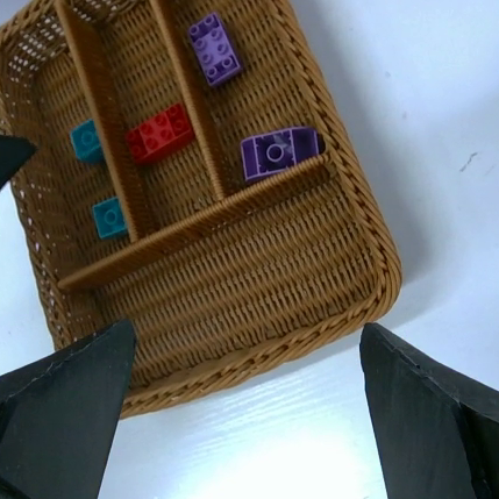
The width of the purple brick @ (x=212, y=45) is 3.2 centimetres.
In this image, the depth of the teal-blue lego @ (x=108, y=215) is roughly 42.9 centimetres.
